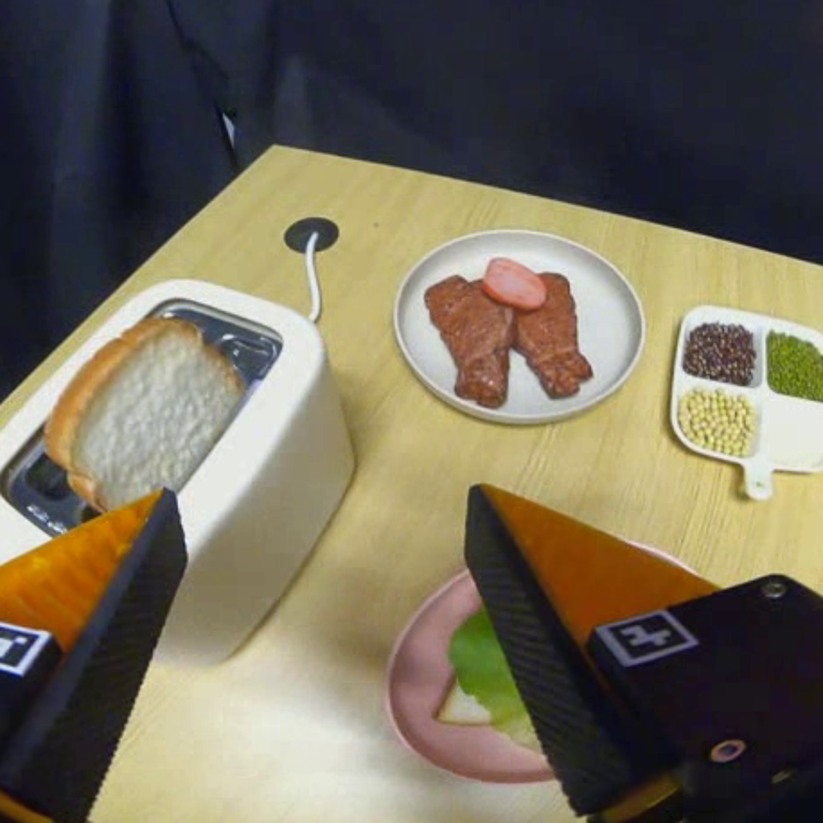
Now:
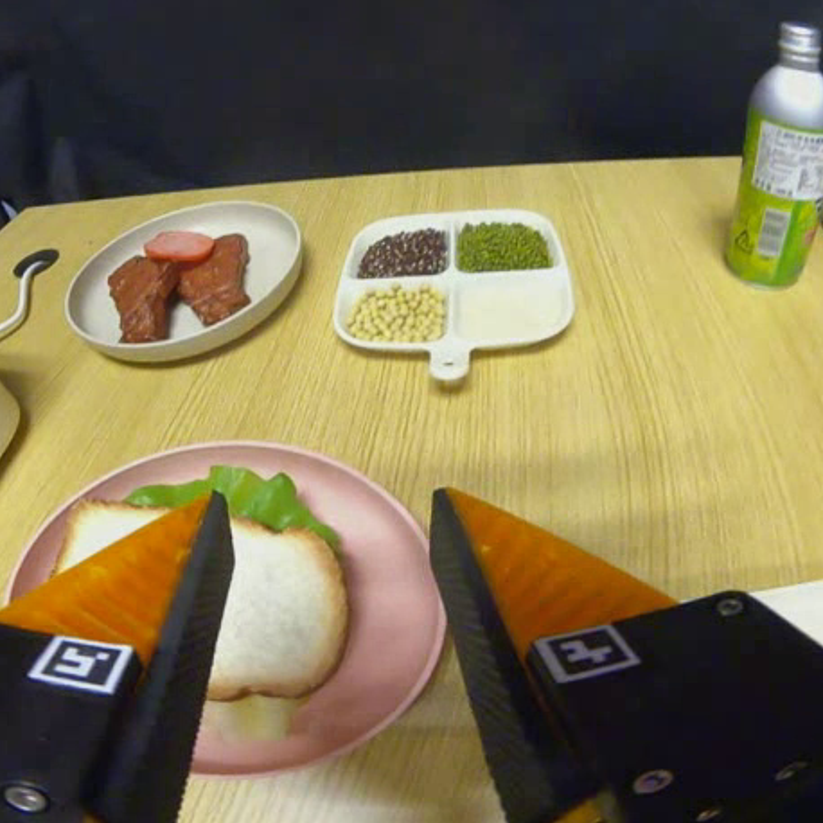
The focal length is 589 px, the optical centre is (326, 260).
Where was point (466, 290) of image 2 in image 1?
[769, 408]
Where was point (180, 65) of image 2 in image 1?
[494, 44]
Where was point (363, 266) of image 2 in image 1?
[688, 357]
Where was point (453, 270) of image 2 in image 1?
[763, 384]
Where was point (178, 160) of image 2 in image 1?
[454, 134]
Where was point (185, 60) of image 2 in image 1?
[502, 40]
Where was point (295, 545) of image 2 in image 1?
hidden
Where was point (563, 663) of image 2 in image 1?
on the gripper
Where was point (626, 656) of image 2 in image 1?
on the gripper
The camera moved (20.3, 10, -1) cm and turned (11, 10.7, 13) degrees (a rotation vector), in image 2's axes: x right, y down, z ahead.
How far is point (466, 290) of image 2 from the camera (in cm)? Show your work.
In image 1: (769, 408)
Lens distortion: too large to triangulate
Estimated depth ≈ 38.1 cm
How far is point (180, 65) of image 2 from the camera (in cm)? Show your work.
In image 1: (494, 44)
Lens distortion: too large to triangulate
Estimated depth ≈ 69.7 cm
